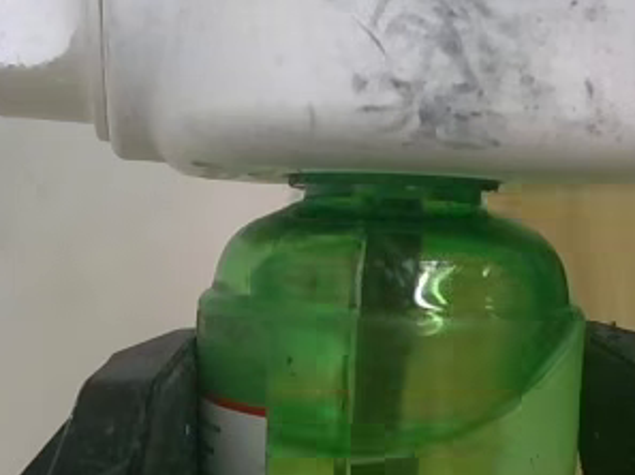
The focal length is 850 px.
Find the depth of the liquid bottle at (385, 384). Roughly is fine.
0.08 m
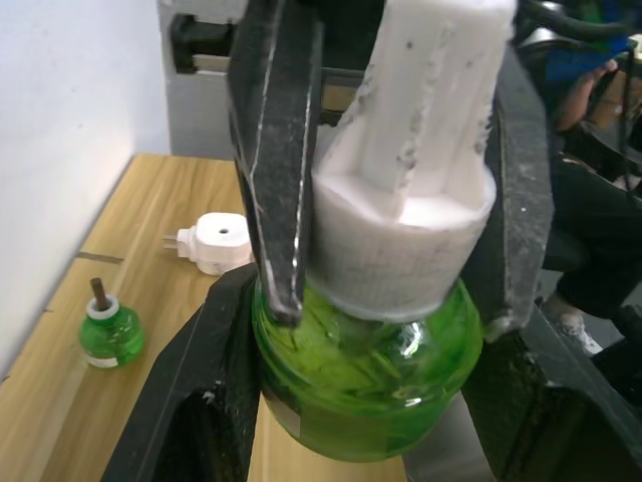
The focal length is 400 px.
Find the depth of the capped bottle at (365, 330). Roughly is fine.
0.06 m
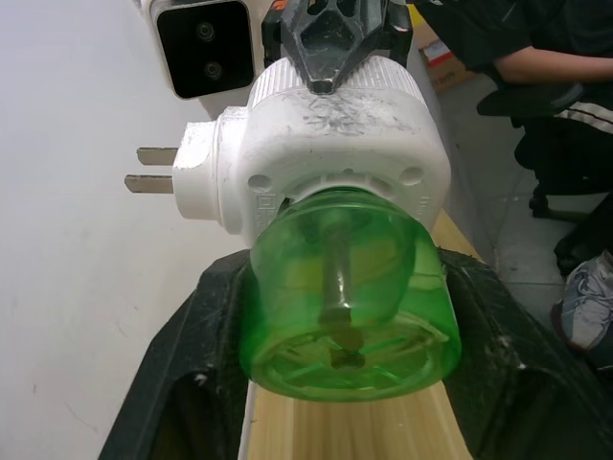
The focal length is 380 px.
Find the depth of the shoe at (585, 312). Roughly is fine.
0.85 m
